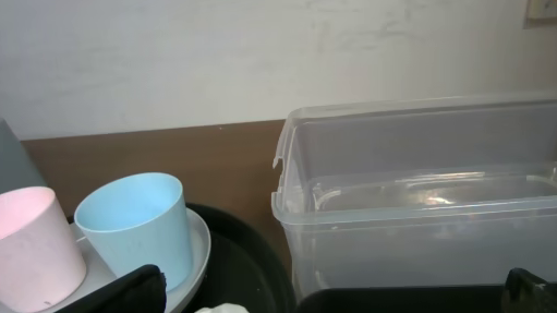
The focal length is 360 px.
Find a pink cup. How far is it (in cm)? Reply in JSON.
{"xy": [35, 264], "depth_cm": 26.9}
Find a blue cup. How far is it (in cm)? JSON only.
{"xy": [132, 214], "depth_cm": 30.0}
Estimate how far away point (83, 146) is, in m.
0.591
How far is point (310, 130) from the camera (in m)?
0.380
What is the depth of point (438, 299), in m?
0.246
